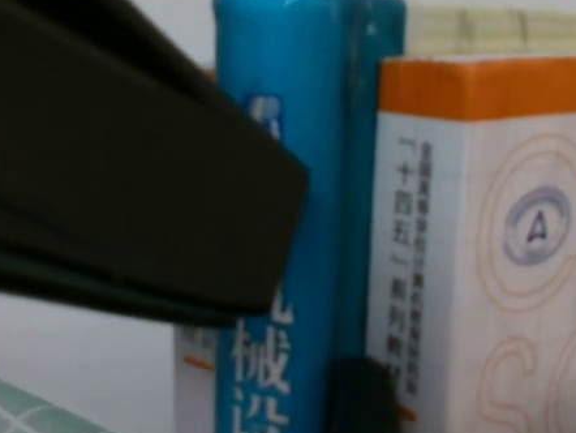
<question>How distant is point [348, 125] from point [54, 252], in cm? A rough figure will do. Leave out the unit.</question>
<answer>4</answer>
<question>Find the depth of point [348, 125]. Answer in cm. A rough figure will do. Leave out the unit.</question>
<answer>10</answer>
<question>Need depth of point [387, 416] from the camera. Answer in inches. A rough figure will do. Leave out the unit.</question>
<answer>4</answer>
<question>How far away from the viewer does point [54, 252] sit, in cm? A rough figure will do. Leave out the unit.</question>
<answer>7</answer>
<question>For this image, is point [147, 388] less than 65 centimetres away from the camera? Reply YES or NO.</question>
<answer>YES</answer>
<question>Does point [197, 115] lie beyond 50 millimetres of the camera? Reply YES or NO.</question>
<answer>YES</answer>
